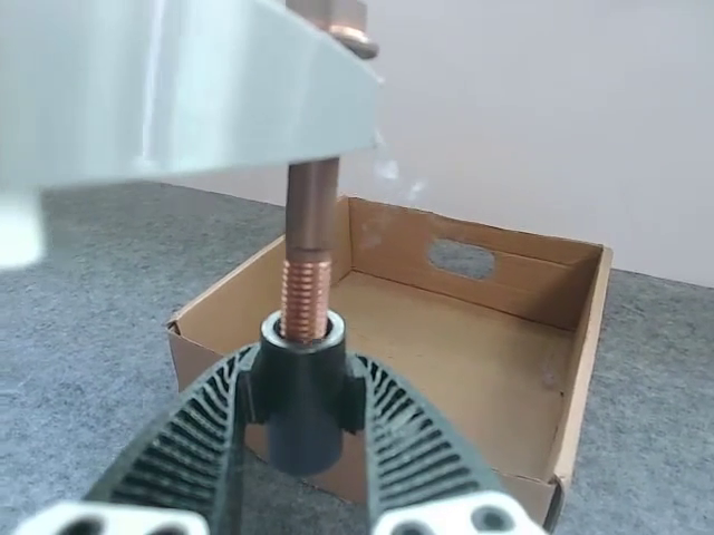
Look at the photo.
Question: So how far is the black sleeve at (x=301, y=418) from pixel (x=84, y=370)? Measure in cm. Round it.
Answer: 25 centimetres

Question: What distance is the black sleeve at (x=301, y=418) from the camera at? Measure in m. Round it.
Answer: 0.11 metres

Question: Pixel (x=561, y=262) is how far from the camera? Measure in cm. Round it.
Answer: 34 centimetres

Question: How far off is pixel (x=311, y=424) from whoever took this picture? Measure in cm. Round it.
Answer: 11 centimetres

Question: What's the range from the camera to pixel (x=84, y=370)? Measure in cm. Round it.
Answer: 31 centimetres

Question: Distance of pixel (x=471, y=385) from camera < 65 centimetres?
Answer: yes

